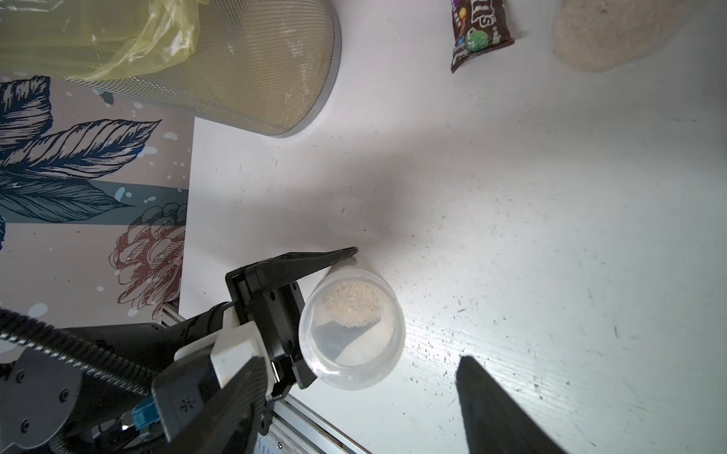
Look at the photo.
Check whether the end effector's approach axis comes within 0.4 inches of the tilted slim jar at (352, 331).
Answer: No
What depth would a depth sensor at the camera report for the tilted slim jar at (352, 331)? Tell me briefly.
Answer: Measured from the camera, the tilted slim jar at (352, 331) is 5.5 inches away.
